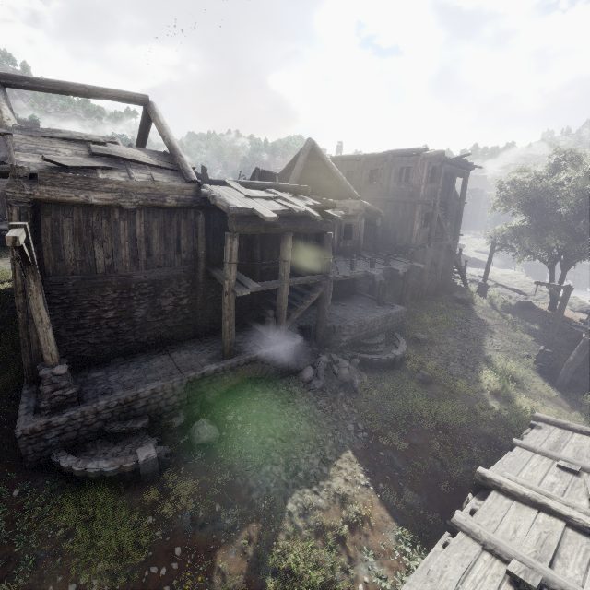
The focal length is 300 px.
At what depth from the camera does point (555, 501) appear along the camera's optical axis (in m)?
6.49

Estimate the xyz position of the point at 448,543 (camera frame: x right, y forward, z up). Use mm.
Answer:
(2994, 5754, -4846)

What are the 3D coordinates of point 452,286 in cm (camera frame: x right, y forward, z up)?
(1357, 2547, 76)

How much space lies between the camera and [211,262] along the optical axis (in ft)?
38.0

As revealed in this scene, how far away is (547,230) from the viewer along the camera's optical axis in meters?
23.3

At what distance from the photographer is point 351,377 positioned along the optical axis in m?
12.3

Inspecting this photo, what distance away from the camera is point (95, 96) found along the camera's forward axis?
11219 millimetres

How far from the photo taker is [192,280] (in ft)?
37.2

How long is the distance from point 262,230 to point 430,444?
9562mm

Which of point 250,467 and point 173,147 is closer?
point 250,467

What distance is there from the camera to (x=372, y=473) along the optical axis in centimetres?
909

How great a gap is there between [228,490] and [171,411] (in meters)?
3.00

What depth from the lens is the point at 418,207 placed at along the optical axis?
18609mm

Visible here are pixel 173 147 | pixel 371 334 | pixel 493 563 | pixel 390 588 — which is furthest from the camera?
pixel 371 334

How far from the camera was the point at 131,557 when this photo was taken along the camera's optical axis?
6293mm

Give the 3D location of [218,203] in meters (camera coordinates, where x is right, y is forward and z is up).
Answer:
(-2.52, 9.65, 3.00)

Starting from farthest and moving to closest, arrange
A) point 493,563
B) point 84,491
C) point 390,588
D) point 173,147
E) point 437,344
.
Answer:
1. point 437,344
2. point 173,147
3. point 84,491
4. point 390,588
5. point 493,563

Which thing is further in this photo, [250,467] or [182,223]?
[182,223]

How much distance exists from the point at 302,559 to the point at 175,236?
32.8 ft

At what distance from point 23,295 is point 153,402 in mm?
4567

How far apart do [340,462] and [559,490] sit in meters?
5.31

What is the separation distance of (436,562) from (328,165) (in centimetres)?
1717

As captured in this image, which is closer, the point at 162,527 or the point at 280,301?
the point at 162,527
